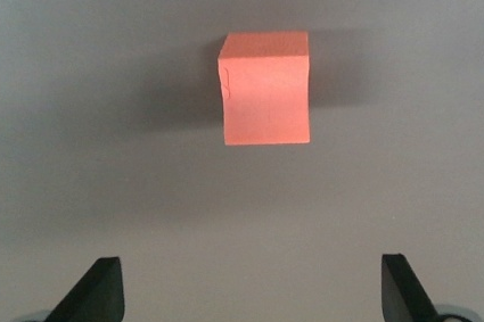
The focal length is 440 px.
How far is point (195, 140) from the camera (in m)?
0.381
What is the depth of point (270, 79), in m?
0.295
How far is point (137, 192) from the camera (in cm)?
40.6
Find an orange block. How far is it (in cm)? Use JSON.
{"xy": [262, 65], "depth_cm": 29.2}
